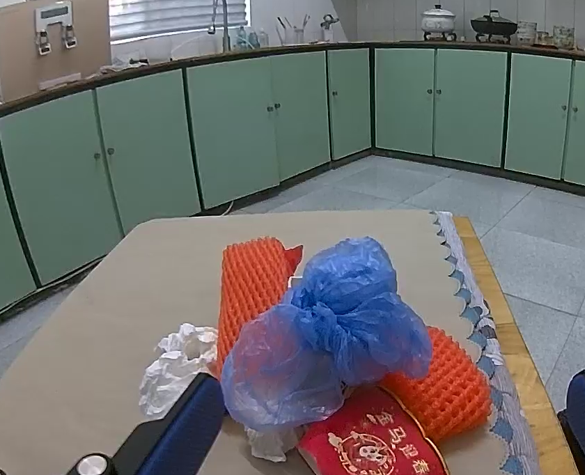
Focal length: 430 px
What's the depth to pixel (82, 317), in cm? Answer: Somewhere near 48.5 centimeters.
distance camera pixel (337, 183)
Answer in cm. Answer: The camera is 237.9 centimeters from pixel (337, 183).
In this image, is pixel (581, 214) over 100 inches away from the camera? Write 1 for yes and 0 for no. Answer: 0
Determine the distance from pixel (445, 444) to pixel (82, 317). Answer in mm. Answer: It comes to 436 millimeters.
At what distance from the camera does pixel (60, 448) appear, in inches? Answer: Its depth is about 11.9 inches.
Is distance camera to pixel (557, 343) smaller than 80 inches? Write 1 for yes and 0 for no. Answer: 1
